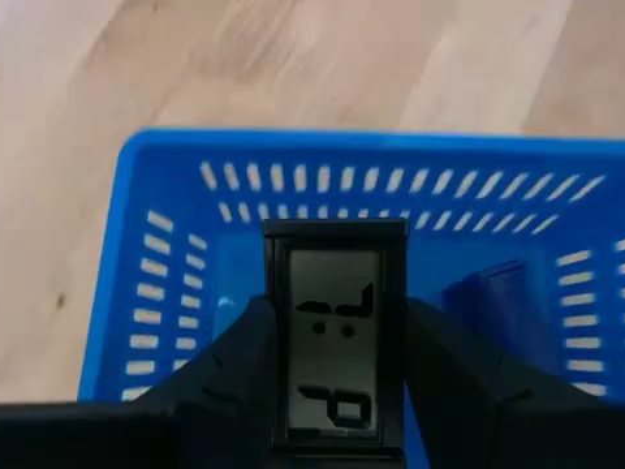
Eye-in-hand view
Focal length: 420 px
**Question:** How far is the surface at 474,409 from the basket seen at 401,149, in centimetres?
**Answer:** Roughly 6.9 centimetres.

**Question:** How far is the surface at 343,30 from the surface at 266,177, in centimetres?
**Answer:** Roughly 11.3 centimetres.

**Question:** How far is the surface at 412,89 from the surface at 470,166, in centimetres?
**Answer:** Roughly 8.7 centimetres.

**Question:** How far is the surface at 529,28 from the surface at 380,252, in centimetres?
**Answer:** Roughly 16.8 centimetres.

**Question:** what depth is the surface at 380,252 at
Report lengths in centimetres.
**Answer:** Approximately 9.9 centimetres.

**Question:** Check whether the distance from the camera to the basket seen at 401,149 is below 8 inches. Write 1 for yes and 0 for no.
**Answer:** 1

